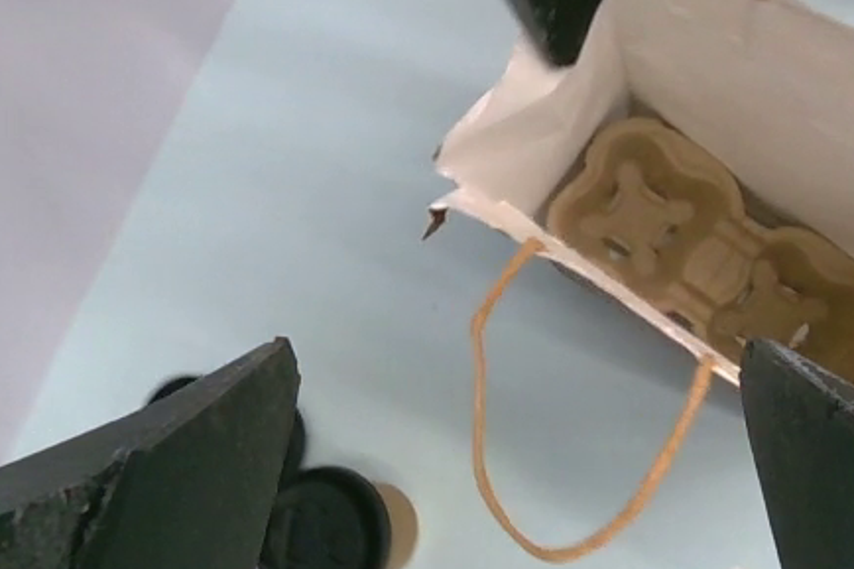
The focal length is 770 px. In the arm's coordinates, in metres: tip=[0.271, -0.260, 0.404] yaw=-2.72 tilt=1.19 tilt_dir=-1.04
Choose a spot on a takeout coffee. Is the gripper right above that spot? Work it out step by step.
Takeout coffee: pixel (333, 538)
Spot straight below the gripper: (673, 442)
Error right in the picture ~ -0.193 m
Error up in the picture ~ -0.056 m
Picture right, in the arm's axes = (cos(yaw), sin(yaw)) = (cos(-2.72), sin(-2.72)) = (-0.912, -0.409)
Picture up, in the arm's axes = (-sin(yaw), cos(yaw)) = (0.409, -0.912)
Move = error right * picture right + error up * picture up = -0.193 * (-0.912, -0.409) + (-0.056) * (0.409, -0.912) = (0.153, 0.130) m
Target = tip + move = (0.271, -0.260) + (0.153, 0.130) = (0.424, -0.130) m
Length of the move = sqrt(0.153**2 + 0.130**2) = 0.201 m
Lined up (within 0.02 m)? 0.201 >= 0.02, so no
